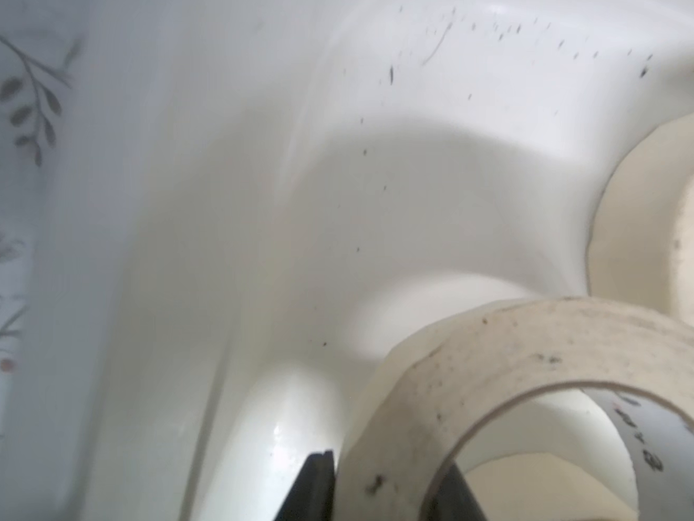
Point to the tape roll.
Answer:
(580, 358)

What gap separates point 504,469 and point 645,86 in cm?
16.2

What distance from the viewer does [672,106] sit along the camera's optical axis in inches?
5.66

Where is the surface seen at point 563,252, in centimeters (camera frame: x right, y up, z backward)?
(9.2, 0.3, -14.3)

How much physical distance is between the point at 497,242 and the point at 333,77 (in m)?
0.085

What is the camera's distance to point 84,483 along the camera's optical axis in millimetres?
131

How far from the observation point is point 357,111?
0.421 feet

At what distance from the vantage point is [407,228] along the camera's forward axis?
0.443 feet

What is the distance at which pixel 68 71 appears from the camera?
122 mm

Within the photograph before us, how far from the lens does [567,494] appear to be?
125mm

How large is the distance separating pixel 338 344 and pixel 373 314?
0.018 m

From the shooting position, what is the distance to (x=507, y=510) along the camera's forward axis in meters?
0.123

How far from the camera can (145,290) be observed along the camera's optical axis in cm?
12.9

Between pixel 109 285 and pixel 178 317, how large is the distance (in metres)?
0.025

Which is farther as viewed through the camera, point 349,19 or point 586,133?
point 586,133

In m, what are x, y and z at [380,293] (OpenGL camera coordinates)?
(0.014, -0.012, -0.136)
